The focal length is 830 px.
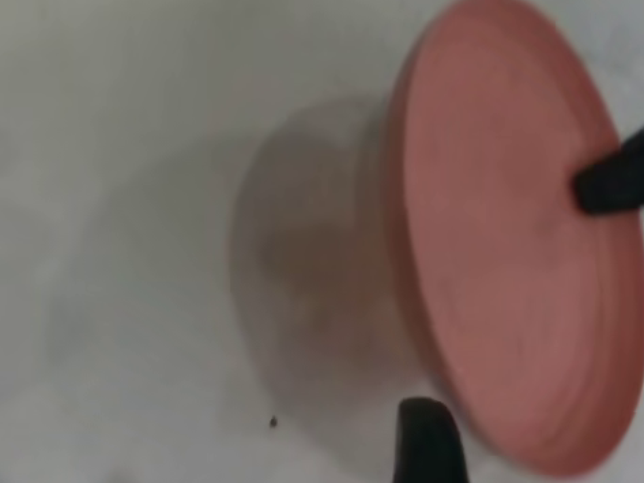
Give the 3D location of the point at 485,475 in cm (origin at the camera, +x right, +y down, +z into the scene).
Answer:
(8.4, 12.0, 42.7)

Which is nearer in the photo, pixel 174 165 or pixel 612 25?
pixel 174 165

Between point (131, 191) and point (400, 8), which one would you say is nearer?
point (131, 191)

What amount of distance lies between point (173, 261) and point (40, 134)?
0.08 m

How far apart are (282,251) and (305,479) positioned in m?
0.11

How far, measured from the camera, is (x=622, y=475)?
47.6 cm

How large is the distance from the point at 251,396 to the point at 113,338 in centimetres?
6.7

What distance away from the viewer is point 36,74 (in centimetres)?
36.9

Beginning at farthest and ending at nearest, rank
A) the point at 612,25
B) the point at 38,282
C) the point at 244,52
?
the point at 612,25 > the point at 244,52 > the point at 38,282

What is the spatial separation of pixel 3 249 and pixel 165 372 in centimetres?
8.4

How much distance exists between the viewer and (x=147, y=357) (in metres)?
0.35

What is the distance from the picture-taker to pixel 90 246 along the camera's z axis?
1.169 feet

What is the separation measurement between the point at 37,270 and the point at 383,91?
22.2cm

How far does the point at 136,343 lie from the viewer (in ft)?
1.16

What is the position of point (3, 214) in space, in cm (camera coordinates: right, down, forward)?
(-13.1, -1.1, 34.2)

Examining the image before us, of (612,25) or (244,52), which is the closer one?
(244,52)

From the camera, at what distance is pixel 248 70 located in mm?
429

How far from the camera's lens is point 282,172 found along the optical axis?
0.42 m

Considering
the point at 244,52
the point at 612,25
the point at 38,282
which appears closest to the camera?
the point at 38,282

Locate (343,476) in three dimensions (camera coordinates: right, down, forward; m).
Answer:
(0.010, 0.110, 0.385)

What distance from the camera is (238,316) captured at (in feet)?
1.25

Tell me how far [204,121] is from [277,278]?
0.275 ft

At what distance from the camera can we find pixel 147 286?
364 mm
